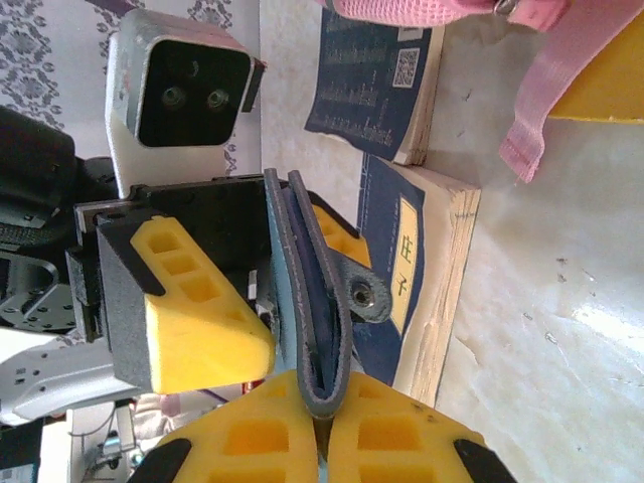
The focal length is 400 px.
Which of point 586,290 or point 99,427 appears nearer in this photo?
point 586,290

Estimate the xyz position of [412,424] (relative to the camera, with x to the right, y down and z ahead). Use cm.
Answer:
(1.6, 3.1, 6.9)

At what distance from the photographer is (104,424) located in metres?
0.894

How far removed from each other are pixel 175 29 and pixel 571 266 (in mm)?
194

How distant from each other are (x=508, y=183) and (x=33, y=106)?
26.62 inches

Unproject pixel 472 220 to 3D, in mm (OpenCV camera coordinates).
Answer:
(91, -15, 239)

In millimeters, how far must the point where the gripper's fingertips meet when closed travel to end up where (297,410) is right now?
21

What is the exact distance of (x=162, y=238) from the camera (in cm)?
13.5

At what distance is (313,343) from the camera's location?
0.273 feet

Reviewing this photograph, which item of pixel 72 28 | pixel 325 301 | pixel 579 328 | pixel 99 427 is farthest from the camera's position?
pixel 99 427

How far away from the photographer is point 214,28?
0.156 m

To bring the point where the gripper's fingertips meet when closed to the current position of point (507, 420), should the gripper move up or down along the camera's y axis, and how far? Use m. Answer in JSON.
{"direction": "down", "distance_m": 0.067}

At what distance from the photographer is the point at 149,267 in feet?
0.394

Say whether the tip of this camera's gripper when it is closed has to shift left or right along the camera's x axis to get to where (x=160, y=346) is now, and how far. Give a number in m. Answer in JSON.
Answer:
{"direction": "left", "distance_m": 0.047}

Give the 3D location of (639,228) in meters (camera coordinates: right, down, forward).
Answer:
(0.127, -0.007, 0.157)

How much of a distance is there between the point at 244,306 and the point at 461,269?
0.562 ft

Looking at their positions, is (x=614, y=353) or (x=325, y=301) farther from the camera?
(x=614, y=353)

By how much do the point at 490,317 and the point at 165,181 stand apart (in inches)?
7.65

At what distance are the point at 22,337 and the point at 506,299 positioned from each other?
0.316 metres

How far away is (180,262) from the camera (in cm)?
12.8

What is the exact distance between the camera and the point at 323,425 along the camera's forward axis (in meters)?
0.070

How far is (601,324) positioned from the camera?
17.5 centimetres

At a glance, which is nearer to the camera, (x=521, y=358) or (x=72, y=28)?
(x=521, y=358)

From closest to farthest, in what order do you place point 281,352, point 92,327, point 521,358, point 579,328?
point 281,352
point 92,327
point 579,328
point 521,358

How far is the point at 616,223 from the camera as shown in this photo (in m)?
0.165

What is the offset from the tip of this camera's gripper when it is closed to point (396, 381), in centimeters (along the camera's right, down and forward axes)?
(5.5, 6.6, 20.1)

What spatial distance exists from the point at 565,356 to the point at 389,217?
141 mm
